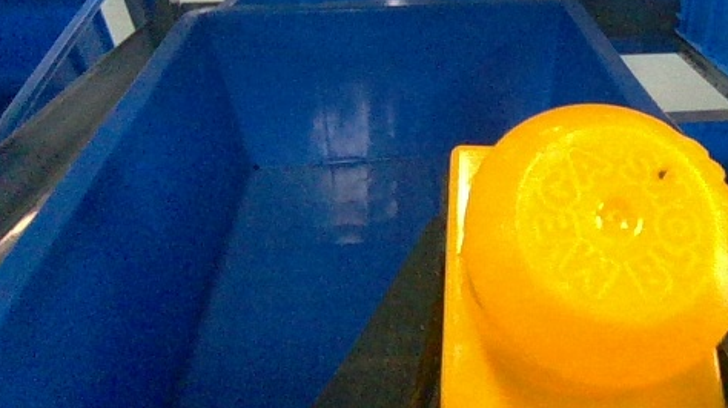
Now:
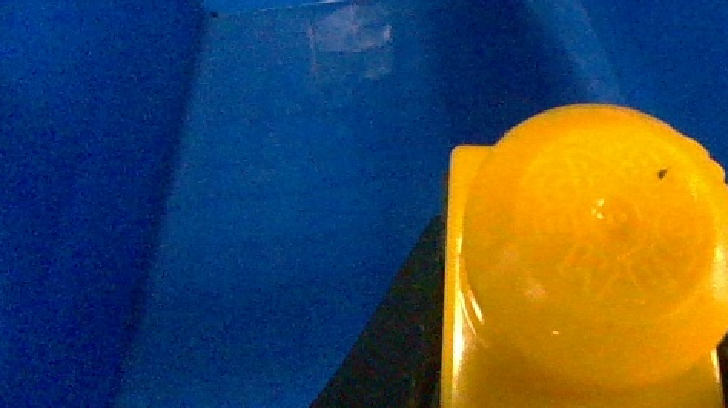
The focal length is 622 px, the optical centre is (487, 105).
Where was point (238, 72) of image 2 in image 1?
[272, 213]
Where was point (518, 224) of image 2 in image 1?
moved
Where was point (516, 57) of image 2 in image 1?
hidden
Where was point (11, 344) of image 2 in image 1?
[102, 388]
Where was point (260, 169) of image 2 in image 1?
[283, 289]
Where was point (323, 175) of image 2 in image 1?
[333, 295]
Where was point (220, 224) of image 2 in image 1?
[247, 330]
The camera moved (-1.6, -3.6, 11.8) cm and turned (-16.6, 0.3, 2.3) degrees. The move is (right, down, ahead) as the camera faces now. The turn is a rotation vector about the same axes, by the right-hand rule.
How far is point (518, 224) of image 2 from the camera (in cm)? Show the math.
In image 1: it moved, so can't triangulate
Depth ≈ 6.5 cm
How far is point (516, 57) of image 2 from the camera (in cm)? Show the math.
In image 1: hidden, so can't triangulate
Depth ≈ 46.1 cm
